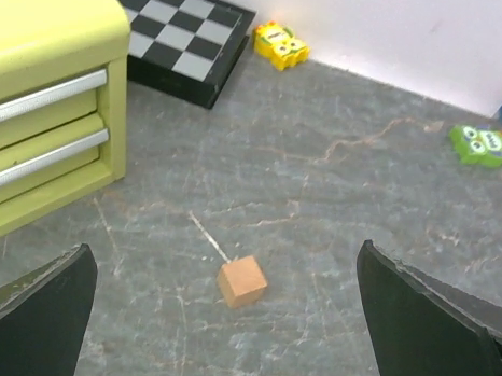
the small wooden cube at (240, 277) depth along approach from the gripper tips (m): 0.112
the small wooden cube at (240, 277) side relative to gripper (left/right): right
